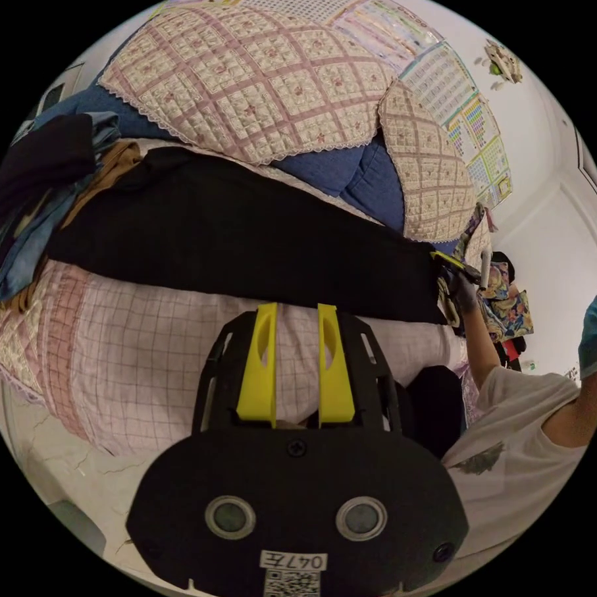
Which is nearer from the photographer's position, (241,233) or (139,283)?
(139,283)

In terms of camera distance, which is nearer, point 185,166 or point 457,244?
point 185,166

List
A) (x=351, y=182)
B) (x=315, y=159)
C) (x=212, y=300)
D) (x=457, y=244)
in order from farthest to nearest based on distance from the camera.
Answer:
(x=457, y=244), (x=351, y=182), (x=315, y=159), (x=212, y=300)

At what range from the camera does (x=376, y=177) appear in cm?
88.7

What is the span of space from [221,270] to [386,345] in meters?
0.508

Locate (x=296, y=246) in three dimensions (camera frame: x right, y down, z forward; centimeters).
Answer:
(-0.5, -14.1, 49.2)

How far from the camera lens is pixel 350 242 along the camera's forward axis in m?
0.644

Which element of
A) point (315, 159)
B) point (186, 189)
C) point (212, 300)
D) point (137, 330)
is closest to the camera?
point (137, 330)

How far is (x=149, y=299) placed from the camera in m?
0.264

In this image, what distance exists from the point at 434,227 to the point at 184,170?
5.205 feet

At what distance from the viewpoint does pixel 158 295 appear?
27.8 cm

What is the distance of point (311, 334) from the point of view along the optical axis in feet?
1.309

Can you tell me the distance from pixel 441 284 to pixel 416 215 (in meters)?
0.542

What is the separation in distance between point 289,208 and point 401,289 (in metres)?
0.545

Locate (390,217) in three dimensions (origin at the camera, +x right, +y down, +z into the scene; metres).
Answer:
(0.602, -0.534, 1.068)

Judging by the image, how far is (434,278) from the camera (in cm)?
104.9

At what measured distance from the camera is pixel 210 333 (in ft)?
0.964

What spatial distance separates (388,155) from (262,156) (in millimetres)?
710

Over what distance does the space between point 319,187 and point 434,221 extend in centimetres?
94.4

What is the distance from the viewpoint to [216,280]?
1.124ft

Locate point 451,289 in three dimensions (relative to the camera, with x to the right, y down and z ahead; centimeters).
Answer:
(117.3, -8.1, 114.0)

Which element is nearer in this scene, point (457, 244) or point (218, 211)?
point (218, 211)

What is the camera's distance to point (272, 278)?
405mm
